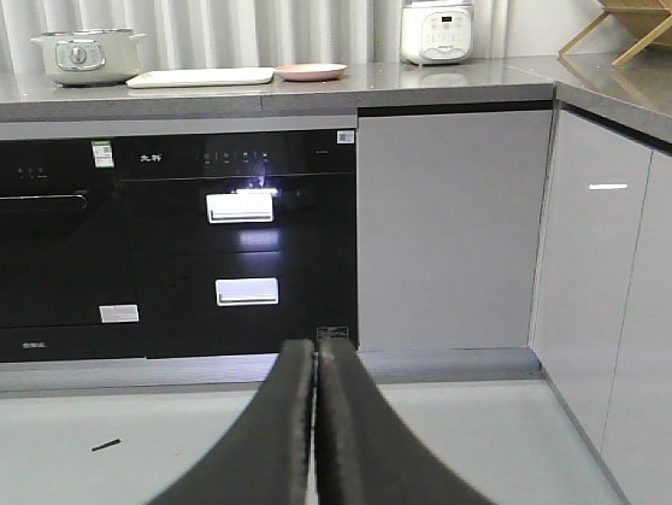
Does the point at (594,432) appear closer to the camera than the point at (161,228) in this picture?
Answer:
Yes.
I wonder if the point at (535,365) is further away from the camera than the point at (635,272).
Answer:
Yes.
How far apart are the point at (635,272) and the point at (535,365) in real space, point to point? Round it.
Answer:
0.7m.
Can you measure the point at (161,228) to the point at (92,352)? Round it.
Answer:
0.4m.
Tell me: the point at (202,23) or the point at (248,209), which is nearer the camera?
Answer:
The point at (248,209).
